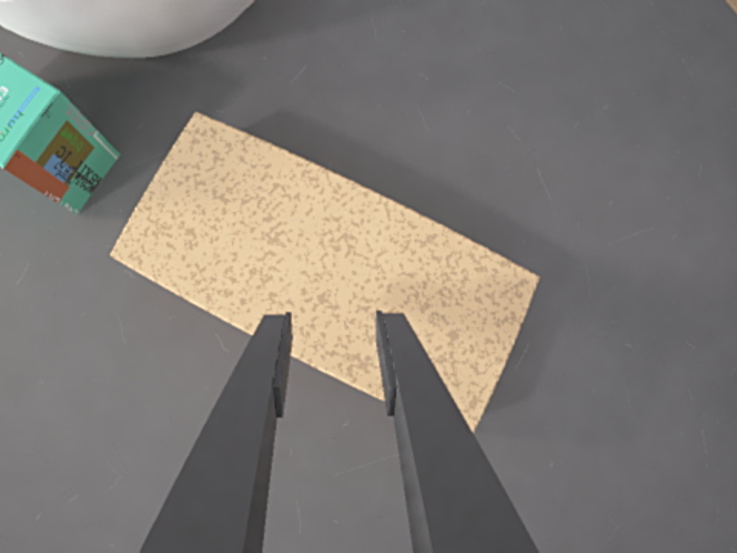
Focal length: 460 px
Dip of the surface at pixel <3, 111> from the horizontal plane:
0 degrees
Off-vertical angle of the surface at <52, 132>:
0 degrees
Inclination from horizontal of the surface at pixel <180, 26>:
66 degrees
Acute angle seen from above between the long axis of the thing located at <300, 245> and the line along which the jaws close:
27 degrees
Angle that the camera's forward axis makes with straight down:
11 degrees
